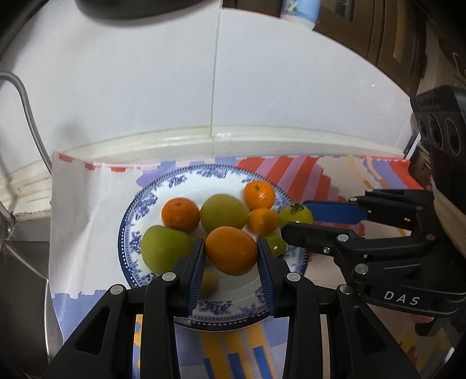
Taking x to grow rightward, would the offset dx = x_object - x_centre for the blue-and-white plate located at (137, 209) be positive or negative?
negative
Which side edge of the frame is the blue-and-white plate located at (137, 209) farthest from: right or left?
right
